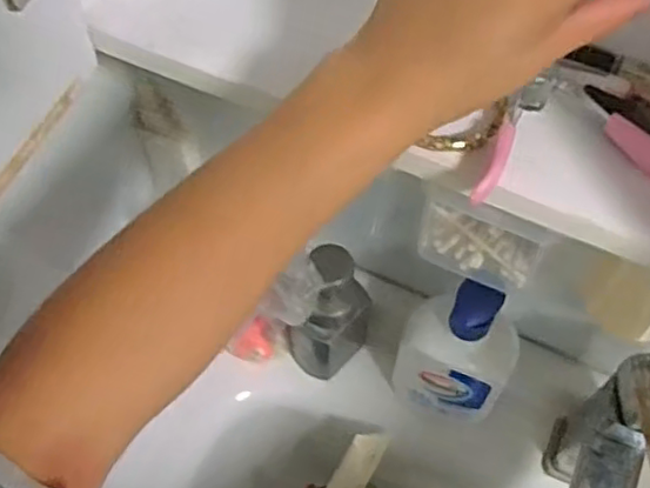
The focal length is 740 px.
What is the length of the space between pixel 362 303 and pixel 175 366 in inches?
11.72

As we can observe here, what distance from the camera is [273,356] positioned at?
0.657m

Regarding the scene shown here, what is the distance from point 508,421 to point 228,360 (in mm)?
291

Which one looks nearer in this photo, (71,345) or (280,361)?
(71,345)

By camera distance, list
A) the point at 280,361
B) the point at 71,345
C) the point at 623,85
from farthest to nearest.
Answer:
1. the point at 280,361
2. the point at 623,85
3. the point at 71,345

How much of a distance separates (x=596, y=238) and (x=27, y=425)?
25.4 centimetres

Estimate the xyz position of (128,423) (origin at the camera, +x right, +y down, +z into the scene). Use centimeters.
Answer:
(-8.4, 7.8, 31.1)

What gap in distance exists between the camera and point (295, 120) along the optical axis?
30.1 cm

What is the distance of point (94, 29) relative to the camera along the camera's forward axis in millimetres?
382

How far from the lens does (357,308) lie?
1.963 feet

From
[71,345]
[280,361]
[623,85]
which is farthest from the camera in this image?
[280,361]

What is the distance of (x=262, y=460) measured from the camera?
68.3cm

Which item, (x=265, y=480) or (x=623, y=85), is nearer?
(x=623, y=85)

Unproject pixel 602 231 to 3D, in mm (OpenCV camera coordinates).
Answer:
(123, -4, 331)

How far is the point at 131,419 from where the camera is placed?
12.24 inches

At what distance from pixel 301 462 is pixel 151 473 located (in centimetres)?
15.7

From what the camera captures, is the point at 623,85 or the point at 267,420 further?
the point at 267,420

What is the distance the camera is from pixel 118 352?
0.987 ft

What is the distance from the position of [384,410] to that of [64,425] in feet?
1.436

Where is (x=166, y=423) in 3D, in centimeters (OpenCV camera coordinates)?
(-13.7, 15.8, 63.0)

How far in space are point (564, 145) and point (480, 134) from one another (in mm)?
39

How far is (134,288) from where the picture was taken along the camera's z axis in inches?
11.88

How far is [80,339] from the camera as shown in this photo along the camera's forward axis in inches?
11.71
